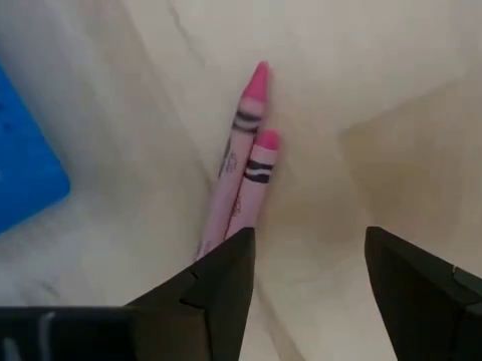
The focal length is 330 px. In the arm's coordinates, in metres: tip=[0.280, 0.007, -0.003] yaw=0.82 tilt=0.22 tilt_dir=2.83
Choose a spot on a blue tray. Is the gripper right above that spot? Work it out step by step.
Blue tray: pixel (16, 181)
Spot straight below the gripper: (315, 232)
Error right in the picture ≈ -0.083 m
Error up in the picture ≈ 0.021 m
Picture right, in the arm's axes = (cos(yaw), sin(yaw)) = (cos(0.82), sin(0.82)) = (0.682, 0.731)
Picture up, in the arm's axes = (-sin(yaw), cos(yaw)) = (-0.731, 0.682)
Move = error right × picture right + error up × picture up = -0.083 × (0.682, 0.731) + 0.021 × (-0.731, 0.682) = (-0.072, -0.046) m
Target = tip + move = (0.280, 0.007) + (-0.072, -0.046) = (0.208, -0.039) m
Length of the move = √((-0.072)² + (-0.046)²) = 0.085 m
Lined up (within 0.02 m)? 0.085 ≥ 0.02, so no
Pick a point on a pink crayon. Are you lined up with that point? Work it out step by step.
Pink crayon: pixel (261, 161)
Spot straight below the gripper: (315, 232)
Error right in the picture ≈ -0.018 m
Error up in the picture ≈ 0.025 m
Picture right, in the arm's axes = (cos(yaw), sin(yaw)) = (cos(0.82), sin(0.82)) = (0.682, 0.731)
Picture up, in the arm's axes = (-sin(yaw), cos(yaw)) = (-0.731, 0.682)
Move = error right × picture right + error up × picture up = -0.018 × (0.682, 0.731) + 0.025 × (-0.731, 0.682) = (-0.031, 0.004) m
Target = tip + move = (0.280, 0.007) + (-0.031, 0.004) = (0.249, 0.011) m
Length of the move = √((-0.031)² + 0.004²) = 0.031 m
Lined up (within 0.02 m)? 0.031 ≥ 0.02, so no
